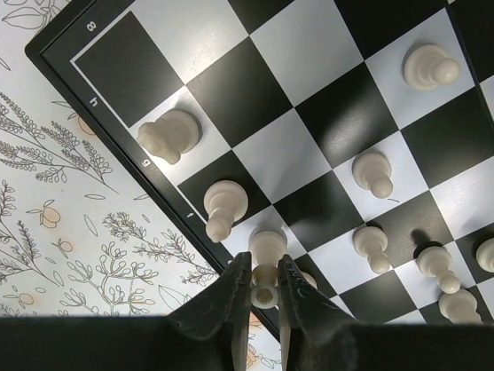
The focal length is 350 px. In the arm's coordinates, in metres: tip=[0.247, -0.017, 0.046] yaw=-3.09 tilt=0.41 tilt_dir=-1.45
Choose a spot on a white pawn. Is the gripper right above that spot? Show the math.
White pawn: at (429, 67)
Spot straight below the gripper: (264, 252)
Gap right in the picture ≈ 0.057 m
Gap up in the picture ≈ 0.078 m
Picture right, in the arm's axes = (cos(yaw), sin(yaw)) = (cos(-3.09), sin(-3.09)) = (-0.999, -0.052)
Picture up, in the arm's axes = (-sin(yaw), cos(yaw)) = (0.052, -0.999)
Move = gap right × picture right + gap up × picture up = 0.057 × (-0.999, -0.052) + 0.078 × (0.052, -0.999) = (-0.053, -0.081) m
Goal = tip + move = (0.247, -0.017) + (-0.053, -0.081) = (0.194, -0.098) m
Length of the move = √((-0.053)² + (-0.081)²) = 0.097 m
Lined up (within 0.02 m)? 0.097 ≥ 0.02, so no
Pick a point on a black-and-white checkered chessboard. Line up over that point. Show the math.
Black-and-white checkered chessboard: at (294, 86)
Spot straight below the gripper: (264, 252)
Gap right in the picture ≈ 0.011 m
Gap up in the picture ≈ 0.070 m
Picture right, in the arm's axes = (cos(yaw), sin(yaw)) = (cos(-3.09), sin(-3.09)) = (-0.999, -0.052)
Picture up, in the arm's axes = (-sin(yaw), cos(yaw)) = (0.052, -0.999)
Move = gap right × picture right + gap up × picture up = 0.011 × (-0.999, -0.052) + 0.070 × (0.052, -0.999) = (-0.007, -0.071) m
Goal = tip + move = (0.247, -0.017) + (-0.007, -0.071) = (0.240, -0.088) m
Length of the move = √((-0.007)² + (-0.071)²) = 0.071 m
Lined up already (within 0.02 m)? 0.071 ≥ 0.02, so no
